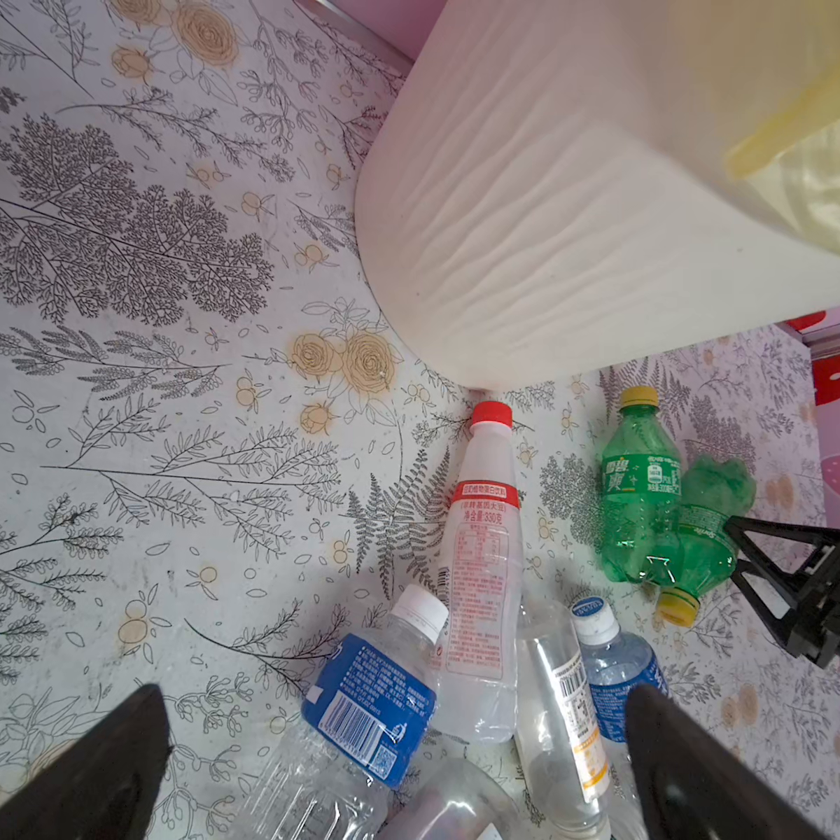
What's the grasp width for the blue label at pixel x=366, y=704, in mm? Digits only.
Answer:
62
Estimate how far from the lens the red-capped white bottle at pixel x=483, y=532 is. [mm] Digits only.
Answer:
300
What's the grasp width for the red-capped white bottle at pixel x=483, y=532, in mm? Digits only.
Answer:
52
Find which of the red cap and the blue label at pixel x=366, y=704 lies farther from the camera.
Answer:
red cap
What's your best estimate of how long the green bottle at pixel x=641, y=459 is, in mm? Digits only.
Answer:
159
